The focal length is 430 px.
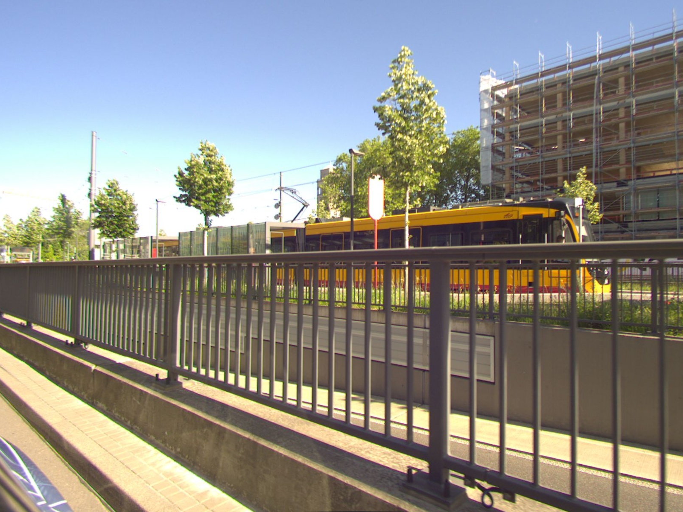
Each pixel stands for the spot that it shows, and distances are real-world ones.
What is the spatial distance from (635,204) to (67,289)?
142 ft

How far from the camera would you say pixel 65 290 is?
5353 mm

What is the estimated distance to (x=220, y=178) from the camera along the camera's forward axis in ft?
55.9

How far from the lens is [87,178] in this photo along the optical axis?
28074mm

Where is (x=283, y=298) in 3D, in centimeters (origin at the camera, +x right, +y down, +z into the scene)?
(-157, 112, 1163)

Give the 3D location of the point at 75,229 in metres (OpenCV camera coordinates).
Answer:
(-19.03, -1.82, 31.48)

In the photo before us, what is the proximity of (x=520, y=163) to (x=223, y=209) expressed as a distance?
36445mm

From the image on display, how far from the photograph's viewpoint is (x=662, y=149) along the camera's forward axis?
1473 inches

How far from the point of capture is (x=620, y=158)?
37.7m

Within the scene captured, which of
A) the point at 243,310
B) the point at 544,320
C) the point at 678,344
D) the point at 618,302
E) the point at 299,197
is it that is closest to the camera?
the point at 678,344

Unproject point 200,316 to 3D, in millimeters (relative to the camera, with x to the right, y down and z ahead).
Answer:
(-4666, 1963, 14411)

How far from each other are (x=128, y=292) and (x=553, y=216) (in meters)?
12.3

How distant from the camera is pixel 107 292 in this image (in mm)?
4484

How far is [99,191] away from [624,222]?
135 feet

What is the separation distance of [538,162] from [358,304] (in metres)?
40.0

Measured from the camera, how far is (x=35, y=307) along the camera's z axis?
6449 mm

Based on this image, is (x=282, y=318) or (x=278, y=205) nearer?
(x=282, y=318)

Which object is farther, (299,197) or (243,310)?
(299,197)

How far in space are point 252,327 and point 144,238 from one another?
1525 cm

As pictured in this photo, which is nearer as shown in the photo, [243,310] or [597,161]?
[243,310]

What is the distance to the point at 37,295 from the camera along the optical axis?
6.34 meters

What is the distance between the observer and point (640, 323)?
6.20 metres

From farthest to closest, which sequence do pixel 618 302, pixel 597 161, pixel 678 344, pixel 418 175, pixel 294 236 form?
1. pixel 597 161
2. pixel 294 236
3. pixel 418 175
4. pixel 618 302
5. pixel 678 344
